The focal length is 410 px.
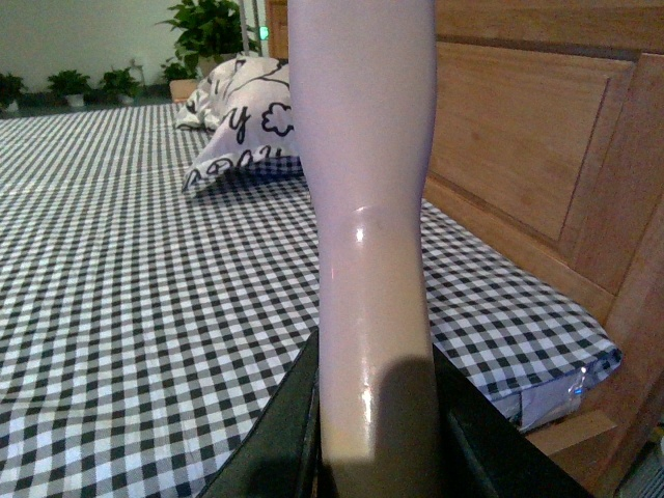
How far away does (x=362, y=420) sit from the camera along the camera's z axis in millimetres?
71

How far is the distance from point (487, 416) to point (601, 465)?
1.760ft

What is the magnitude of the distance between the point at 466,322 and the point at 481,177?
0.817 feet

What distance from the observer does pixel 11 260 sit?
0.550 metres

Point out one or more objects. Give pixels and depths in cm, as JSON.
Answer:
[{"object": "wooden headboard", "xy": [518, 135], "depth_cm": 50.6}]

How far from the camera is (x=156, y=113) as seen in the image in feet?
4.266

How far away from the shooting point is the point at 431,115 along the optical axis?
0.095 metres

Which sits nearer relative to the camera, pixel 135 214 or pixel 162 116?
pixel 135 214

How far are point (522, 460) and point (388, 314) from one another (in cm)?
3.1

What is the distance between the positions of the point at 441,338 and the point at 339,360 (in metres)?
0.354

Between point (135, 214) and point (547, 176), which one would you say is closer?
point (547, 176)

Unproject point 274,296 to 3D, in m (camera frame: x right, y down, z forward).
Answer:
(-0.067, 0.049, 0.478)

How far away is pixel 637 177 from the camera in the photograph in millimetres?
381

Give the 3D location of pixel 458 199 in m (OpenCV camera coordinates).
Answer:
(0.195, -0.084, 0.638)

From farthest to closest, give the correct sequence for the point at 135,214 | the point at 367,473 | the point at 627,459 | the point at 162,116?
the point at 162,116
the point at 135,214
the point at 627,459
the point at 367,473

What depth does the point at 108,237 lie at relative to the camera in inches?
23.92

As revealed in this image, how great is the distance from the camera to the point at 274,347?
406mm

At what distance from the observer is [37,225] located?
640 millimetres
